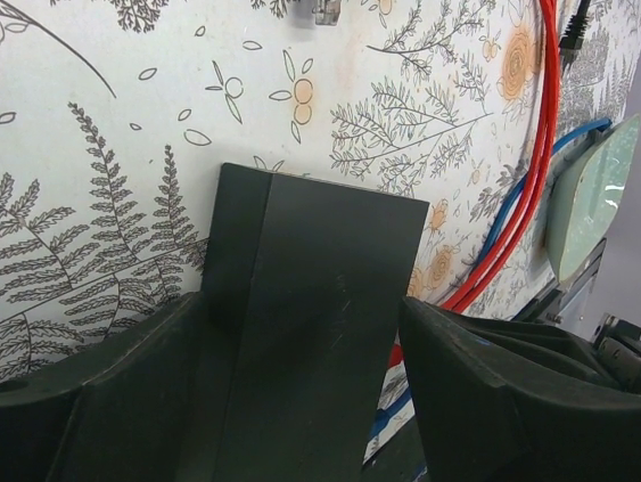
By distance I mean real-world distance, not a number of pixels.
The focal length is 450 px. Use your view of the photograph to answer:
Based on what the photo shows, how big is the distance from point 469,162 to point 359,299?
0.488 feet

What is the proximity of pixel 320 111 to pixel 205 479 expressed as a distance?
140 millimetres

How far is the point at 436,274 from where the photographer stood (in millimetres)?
291

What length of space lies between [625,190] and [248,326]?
67.9cm

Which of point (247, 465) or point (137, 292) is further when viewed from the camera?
point (247, 465)

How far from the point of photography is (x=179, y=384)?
0.386 ft

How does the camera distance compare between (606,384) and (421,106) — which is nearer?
(606,384)

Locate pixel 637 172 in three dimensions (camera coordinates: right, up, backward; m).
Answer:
(0.434, 0.093, -0.622)

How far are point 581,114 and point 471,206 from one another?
22.1cm

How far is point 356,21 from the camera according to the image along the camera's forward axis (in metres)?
0.177

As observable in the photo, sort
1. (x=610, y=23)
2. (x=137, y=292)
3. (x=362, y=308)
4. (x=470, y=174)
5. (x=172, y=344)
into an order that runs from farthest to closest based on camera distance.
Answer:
1. (x=610, y=23)
2. (x=470, y=174)
3. (x=362, y=308)
4. (x=137, y=292)
5. (x=172, y=344)

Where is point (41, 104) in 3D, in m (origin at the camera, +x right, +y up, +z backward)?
(-0.067, 0.033, -0.105)

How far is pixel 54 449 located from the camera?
0.192 ft

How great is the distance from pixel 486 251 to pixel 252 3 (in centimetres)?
25.4

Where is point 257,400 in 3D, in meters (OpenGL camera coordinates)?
(-0.022, -0.055, -0.152)

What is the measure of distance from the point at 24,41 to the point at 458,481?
5.33 inches

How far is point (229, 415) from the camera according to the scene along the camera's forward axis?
145 mm

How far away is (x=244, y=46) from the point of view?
0.467 feet

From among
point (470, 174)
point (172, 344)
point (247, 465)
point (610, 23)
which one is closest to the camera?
point (172, 344)

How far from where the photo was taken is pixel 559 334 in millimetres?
237

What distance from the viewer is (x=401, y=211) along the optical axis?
0.189 meters

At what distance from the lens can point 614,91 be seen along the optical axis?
1.649ft
